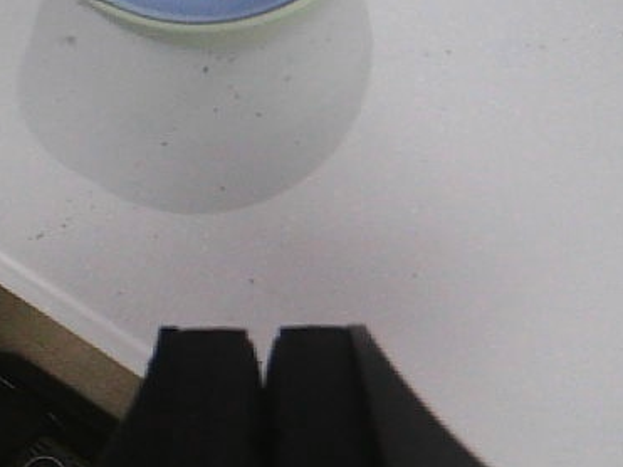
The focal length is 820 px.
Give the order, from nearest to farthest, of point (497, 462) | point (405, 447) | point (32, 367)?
point (405, 447) < point (497, 462) < point (32, 367)

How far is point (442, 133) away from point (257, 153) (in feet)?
0.231

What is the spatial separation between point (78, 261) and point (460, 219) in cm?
14.2

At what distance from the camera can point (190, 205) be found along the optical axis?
1.009 ft

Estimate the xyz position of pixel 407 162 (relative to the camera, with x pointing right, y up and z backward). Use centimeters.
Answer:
(3.6, 2.7, -31.4)

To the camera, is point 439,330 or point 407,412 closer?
point 407,412

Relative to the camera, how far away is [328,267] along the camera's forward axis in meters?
0.305

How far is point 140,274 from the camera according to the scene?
302 millimetres

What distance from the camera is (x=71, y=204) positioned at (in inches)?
12.04

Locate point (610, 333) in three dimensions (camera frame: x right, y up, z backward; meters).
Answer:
(0.104, -0.034, -0.304)

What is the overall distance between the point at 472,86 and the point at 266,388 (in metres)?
0.236

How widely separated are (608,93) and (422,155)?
75 millimetres

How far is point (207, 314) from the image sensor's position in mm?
300

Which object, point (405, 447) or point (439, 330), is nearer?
point (405, 447)

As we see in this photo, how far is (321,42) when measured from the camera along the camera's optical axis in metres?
0.322

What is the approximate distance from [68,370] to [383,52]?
0.930 metres

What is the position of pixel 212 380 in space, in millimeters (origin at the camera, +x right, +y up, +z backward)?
(-12, -18, -100)

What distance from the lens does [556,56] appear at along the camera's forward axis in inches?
12.73

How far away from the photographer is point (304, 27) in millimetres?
323

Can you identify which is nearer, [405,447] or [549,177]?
[405,447]

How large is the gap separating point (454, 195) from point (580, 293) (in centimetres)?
5.5

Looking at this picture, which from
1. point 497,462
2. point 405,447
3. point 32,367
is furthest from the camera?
point 32,367

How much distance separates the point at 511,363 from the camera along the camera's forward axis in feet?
0.989
